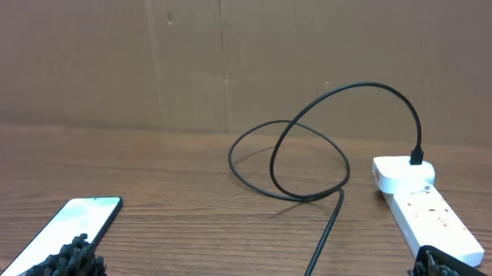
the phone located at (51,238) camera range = 362 millimetres
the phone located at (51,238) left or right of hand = left
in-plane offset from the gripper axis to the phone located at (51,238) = 245 millimetres to the left, 178 millimetres down
